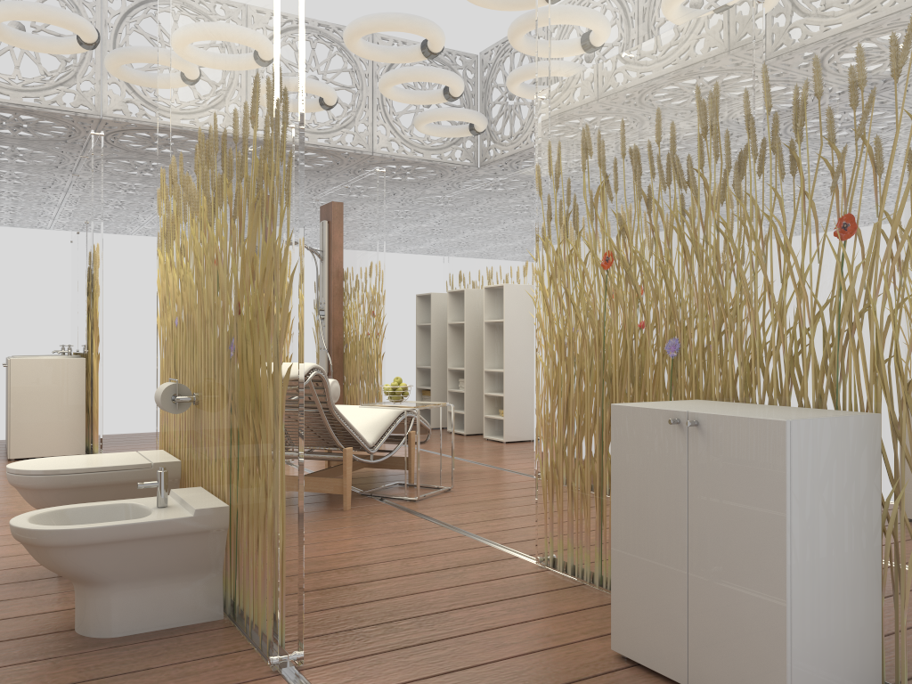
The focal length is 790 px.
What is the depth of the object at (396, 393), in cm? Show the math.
Endpoints: (382, 388), (410, 388)
Physical size ~ 16.8 cm
Size in the image = 410 - 382 = 28 px
Depth = focal length * physical size / size in the image = 790 * 16.8 / 28 = 474.0 cm
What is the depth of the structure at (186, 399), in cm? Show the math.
Endpoints: (172, 397), (196, 399)
Physical size ~ 9.4 cm
Size in the image = sqrt((196 - 172)**2 + (399 - 397)**2) = 24 px
Depth = focal length * physical size / size in the image = 790 * 9.4 / 24 = 309.4 cm
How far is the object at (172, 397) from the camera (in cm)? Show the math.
Endpoints: (154, 397), (195, 397)
Physical size ~ 15.5 cm
Size in the image = 195 - 154 = 41 px
Depth = focal length * physical size / size in the image = 790 * 15.5 / 41 = 298.7 cm
